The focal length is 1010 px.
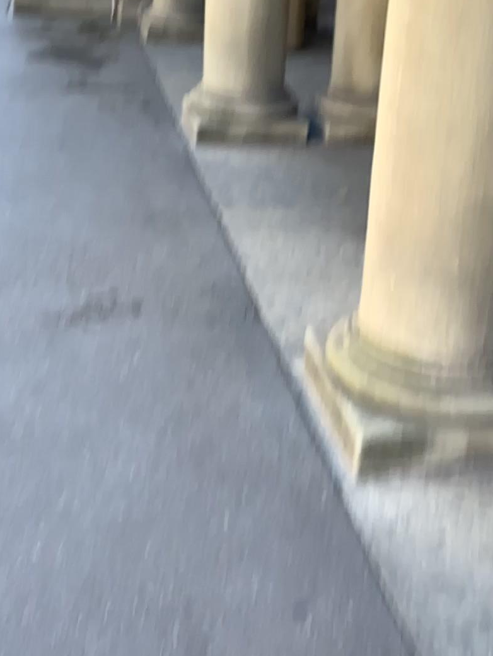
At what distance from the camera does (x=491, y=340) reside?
2401mm

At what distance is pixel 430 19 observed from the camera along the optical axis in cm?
209

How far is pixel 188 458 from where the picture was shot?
8.16 ft

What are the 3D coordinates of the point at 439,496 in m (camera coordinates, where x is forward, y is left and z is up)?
(2.35, -0.45, -0.39)

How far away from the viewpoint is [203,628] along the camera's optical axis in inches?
77.0

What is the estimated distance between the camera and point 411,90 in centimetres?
218

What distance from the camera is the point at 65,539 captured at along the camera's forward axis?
2.21 meters

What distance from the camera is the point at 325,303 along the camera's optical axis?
332 cm

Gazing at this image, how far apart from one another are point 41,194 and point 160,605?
2574mm

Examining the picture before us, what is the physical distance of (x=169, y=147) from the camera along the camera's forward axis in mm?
4913

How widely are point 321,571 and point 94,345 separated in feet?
3.93

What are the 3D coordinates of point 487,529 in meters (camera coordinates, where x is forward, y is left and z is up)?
(2.23, -0.53, -0.44)

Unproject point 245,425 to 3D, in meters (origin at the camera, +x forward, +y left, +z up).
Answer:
(2.62, 0.00, -0.25)

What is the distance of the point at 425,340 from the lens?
239 cm

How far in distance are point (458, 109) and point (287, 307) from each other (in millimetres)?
1268
